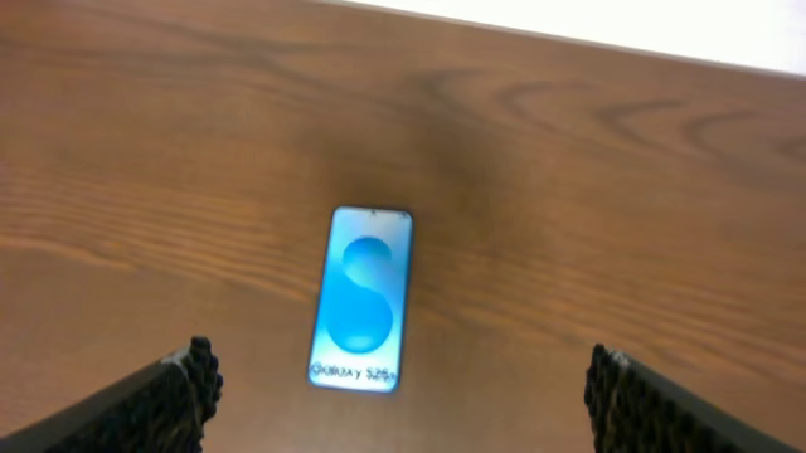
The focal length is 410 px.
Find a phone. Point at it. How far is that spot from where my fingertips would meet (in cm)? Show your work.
Where the fingertips would meet: at (402, 371), depth ≈ 9.5 cm
Phone: at (354, 364), depth ≈ 33.2 cm
Ahead = object depth − fingertip depth = 33.2 − 9.5 = 23.7 cm
Right of the fingertips ≈ -4.1 cm
Down from the fingertips ≈ 7.8 cm
Total distance = √(ahead² + right² + down²) = √(23.7² + (-4.1)² + 7.8²) = 25.3 cm
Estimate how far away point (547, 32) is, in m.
0.47
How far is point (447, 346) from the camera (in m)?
0.35
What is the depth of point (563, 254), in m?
0.38
